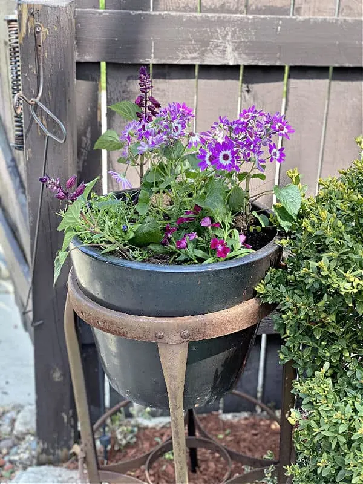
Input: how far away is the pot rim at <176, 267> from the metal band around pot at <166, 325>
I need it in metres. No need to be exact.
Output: Roughly 0.1 meters.
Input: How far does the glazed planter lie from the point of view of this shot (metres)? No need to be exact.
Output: Maybe 1.6 meters.
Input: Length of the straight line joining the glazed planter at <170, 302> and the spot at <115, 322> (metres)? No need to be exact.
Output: I get 0.1 meters.
